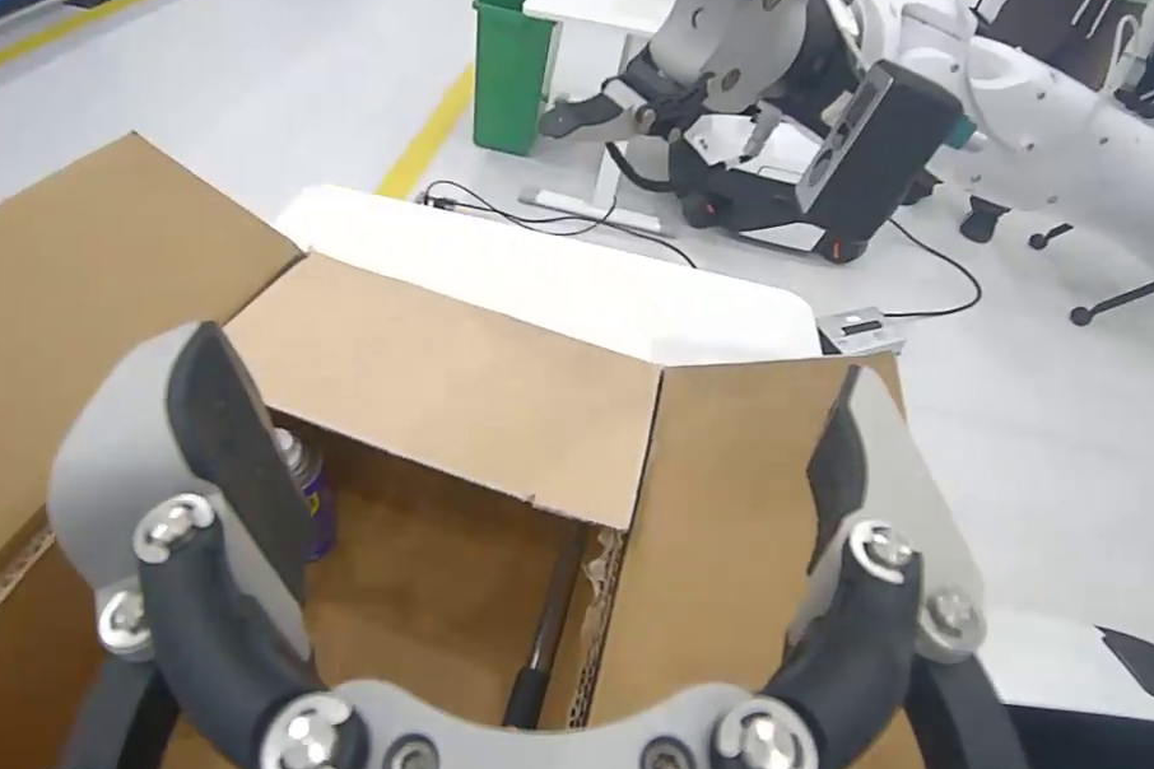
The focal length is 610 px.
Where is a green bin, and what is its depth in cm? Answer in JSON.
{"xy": [516, 45], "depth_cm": 182.6}
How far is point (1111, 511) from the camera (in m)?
1.379
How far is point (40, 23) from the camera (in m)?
2.293
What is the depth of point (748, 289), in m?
0.697
